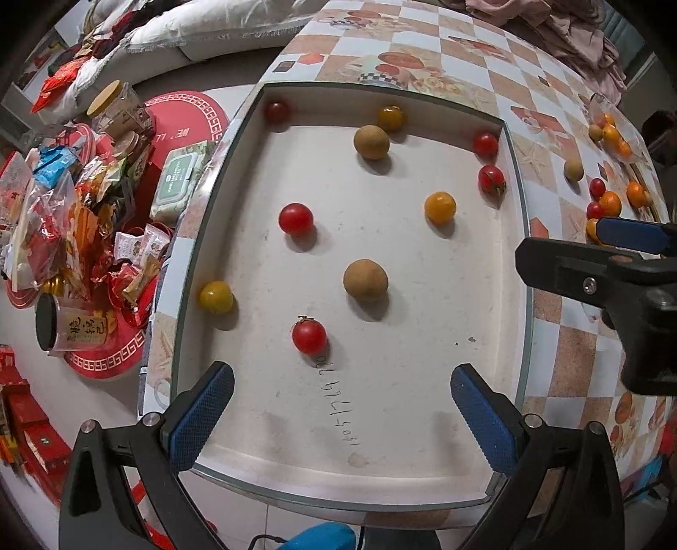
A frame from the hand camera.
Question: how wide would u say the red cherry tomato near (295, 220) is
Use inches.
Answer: 0.8 in, roughly.

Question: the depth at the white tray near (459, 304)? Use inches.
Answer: Roughly 6.4 in.

